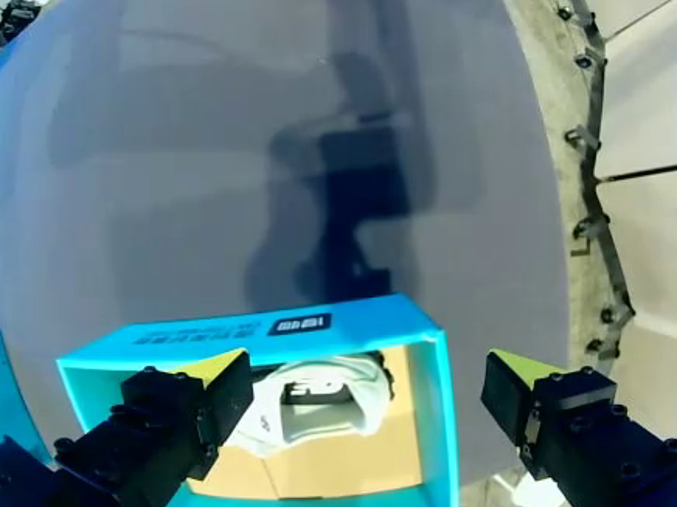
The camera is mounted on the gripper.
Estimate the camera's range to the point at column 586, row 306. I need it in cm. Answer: Roughly 116 centimeters
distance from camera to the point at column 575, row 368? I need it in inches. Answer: Roughly 47 inches
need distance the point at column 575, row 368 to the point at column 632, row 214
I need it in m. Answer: Roughly 0.77 meters
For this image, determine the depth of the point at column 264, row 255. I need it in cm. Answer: Roughly 36 centimeters
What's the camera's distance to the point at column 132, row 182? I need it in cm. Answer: Roughly 36 centimeters
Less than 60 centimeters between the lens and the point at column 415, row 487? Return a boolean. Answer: True
